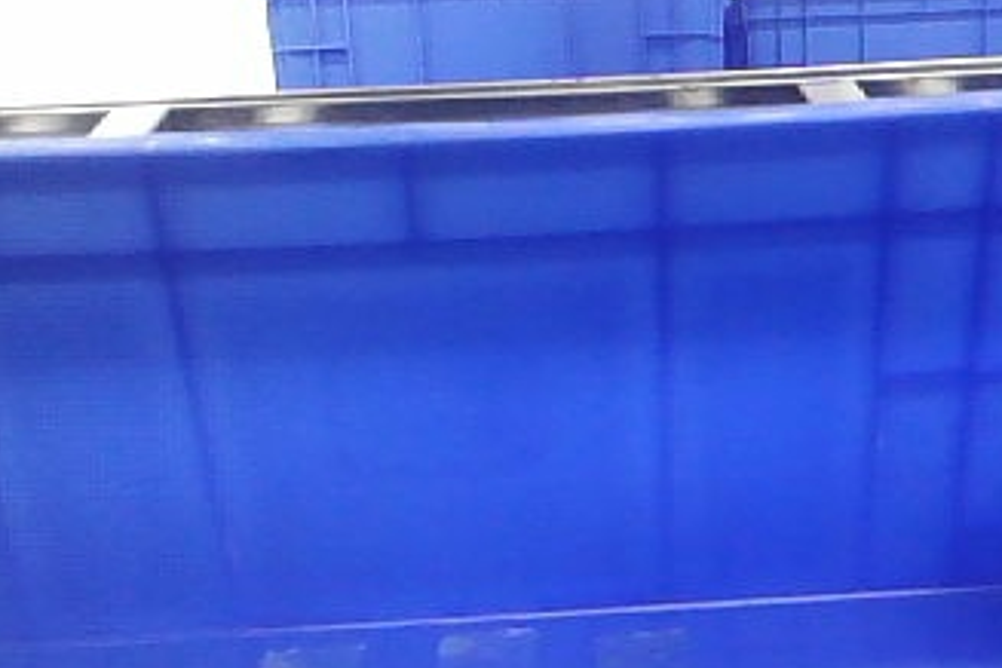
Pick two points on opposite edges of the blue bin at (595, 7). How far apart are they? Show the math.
True size ≈ 33.0 cm
Edge pixels: (270, 23), (723, 5)
Apparent size = √((723 − 270)² + (23 − 5)²) = 453 px
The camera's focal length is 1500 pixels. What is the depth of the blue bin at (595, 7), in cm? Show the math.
Depth = focal length × true size / apparent size = 1500 × 33.0 / 453 = 109.3 cm
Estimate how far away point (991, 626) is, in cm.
45.4
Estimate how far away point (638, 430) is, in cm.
43.7
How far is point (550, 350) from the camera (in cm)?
42.3
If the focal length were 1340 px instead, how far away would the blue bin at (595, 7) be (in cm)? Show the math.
Depth = focal length × true size / apparent size = 1340 × 33.0 / 453 = 97.6 cm
